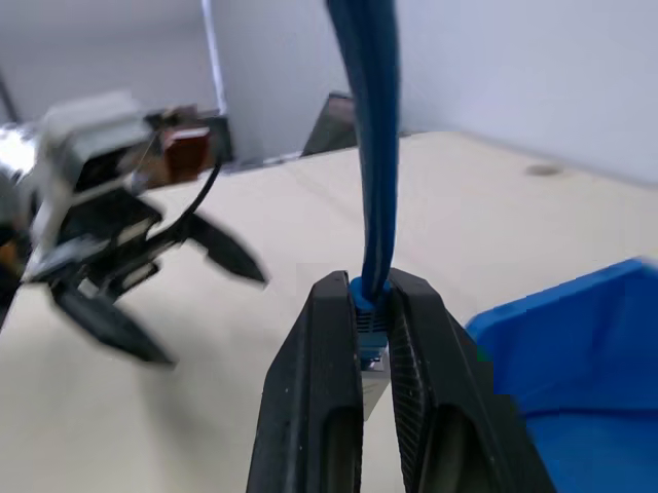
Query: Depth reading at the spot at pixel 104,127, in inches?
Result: 7.5 inches
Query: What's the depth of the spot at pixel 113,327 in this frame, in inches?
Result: 8.1 inches
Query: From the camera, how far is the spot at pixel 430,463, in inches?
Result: 2.5 inches
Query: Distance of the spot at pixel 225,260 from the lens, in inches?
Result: 10.5 inches
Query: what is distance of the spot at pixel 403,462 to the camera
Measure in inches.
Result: 2.8 inches
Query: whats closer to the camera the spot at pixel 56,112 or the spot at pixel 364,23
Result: the spot at pixel 364,23
